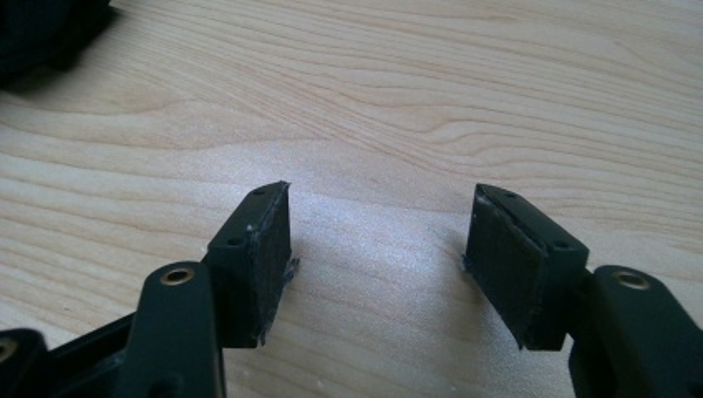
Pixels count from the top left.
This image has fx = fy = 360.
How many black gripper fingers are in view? There are two black gripper fingers in view.
Which is farther out, the surface at (322, 30) or the surface at (574, 118)? The surface at (322, 30)
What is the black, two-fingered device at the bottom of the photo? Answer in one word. Gripper
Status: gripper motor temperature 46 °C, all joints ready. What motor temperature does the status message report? The status message reports a gripper motor temperature of 46 °C.
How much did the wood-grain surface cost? I can't tell what the wood-grain surface cost from a photo.
Could you figure out which of the surface at (591, 29) and the spot at (45, 32) is farther away? The surface at (591, 29)
